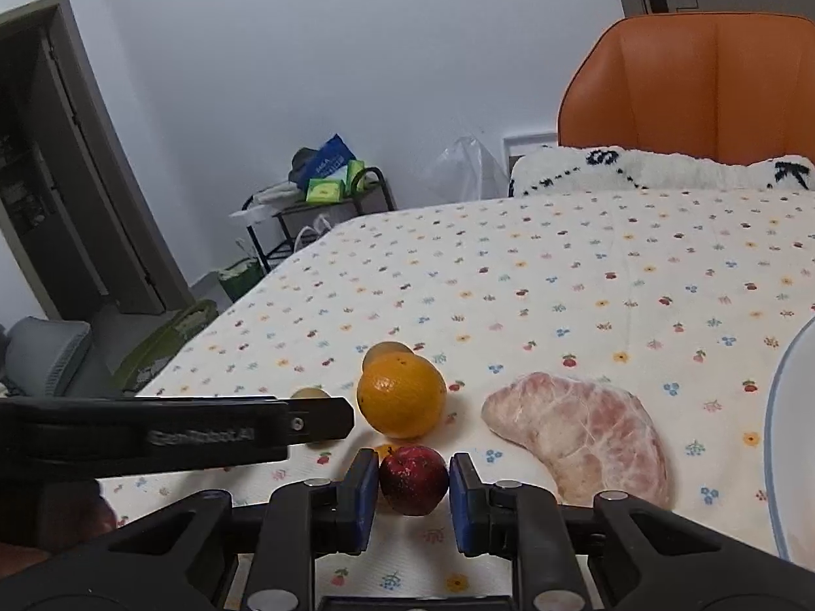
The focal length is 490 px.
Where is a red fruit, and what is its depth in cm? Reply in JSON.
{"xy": [411, 475], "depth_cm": 13.1}
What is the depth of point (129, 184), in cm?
219.7
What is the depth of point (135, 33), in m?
1.826
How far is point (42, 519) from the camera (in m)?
0.113
